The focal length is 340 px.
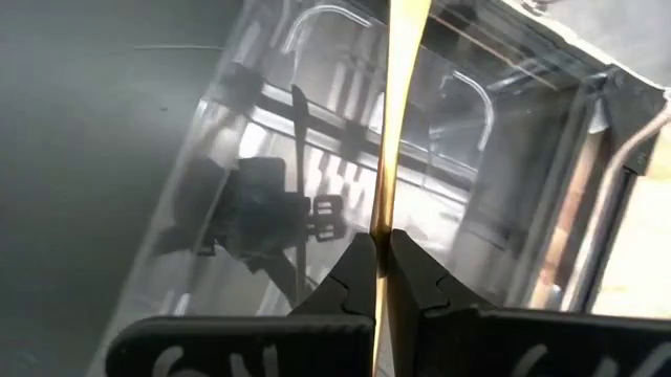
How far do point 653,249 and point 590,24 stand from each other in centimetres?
18.3

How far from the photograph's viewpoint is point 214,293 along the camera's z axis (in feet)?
0.622

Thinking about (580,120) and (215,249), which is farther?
(580,120)

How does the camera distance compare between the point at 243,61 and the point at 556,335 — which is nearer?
the point at 556,335

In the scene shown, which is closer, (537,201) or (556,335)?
(556,335)

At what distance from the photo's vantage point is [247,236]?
0.632ft

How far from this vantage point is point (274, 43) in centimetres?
19.1

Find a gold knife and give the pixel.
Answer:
(397, 116)

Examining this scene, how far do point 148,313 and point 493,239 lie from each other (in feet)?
0.704

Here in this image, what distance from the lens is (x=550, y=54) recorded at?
22.1 centimetres

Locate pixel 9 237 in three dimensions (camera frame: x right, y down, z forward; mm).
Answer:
(-159, 23, 162)

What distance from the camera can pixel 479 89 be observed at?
217mm

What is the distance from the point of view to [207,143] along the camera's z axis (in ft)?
0.604

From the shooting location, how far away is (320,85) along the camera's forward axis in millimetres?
197

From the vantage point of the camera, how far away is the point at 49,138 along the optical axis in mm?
165

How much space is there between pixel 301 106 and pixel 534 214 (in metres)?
0.175

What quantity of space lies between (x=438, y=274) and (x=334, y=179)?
5.19 inches

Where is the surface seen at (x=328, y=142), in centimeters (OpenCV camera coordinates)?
(-0.6, -2.8, 20.0)
